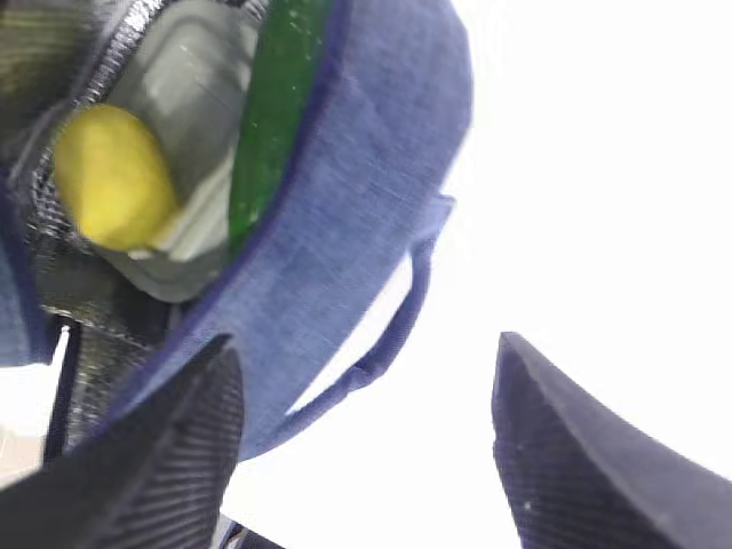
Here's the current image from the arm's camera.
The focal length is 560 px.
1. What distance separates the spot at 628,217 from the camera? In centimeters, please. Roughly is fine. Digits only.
30
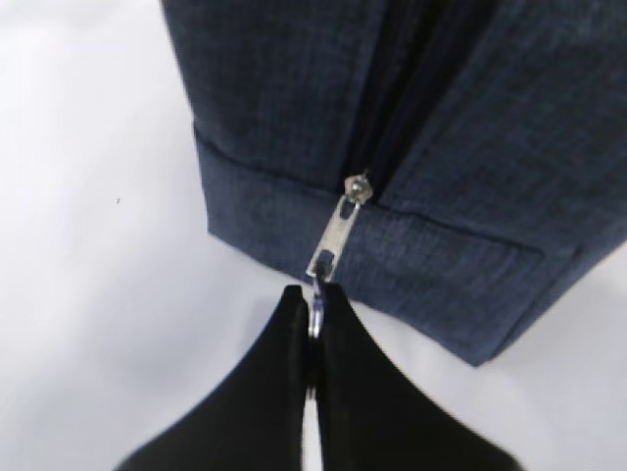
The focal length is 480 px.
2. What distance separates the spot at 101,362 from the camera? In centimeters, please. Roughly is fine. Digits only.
19
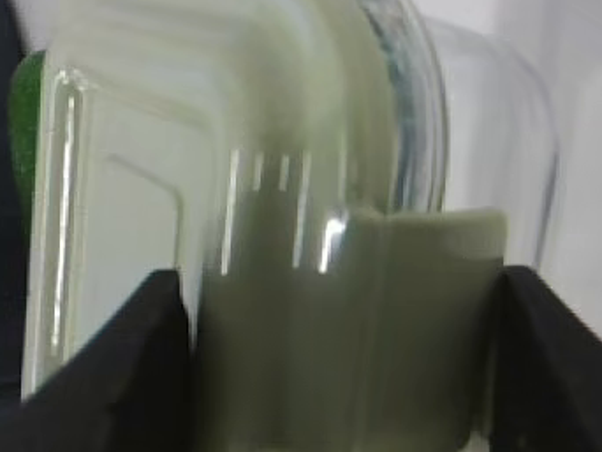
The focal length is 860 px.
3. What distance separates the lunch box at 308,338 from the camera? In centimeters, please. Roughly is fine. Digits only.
10
